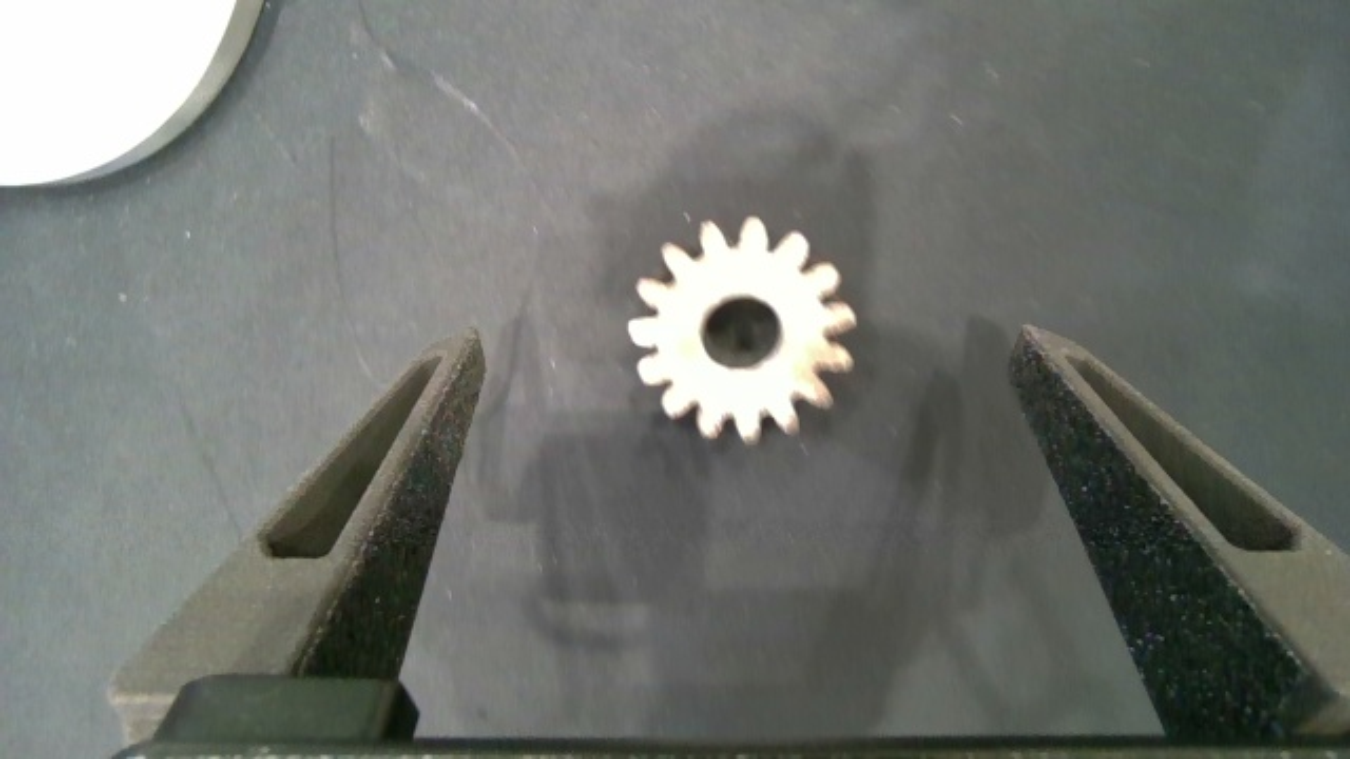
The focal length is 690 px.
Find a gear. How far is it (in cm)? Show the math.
Pixel: (781, 344)
Endpoints: (733, 419), (752, 217)
Size in the image = √((752 - 733)² + (419 - 217)²) = 203 px
Real size ≈ 3.9 cm
Depth = focal length × real size / size in the image = 690 × 3.9 / 203 = 13.3 cm
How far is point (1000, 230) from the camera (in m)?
0.149
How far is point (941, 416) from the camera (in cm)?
15.9
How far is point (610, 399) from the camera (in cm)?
16.3
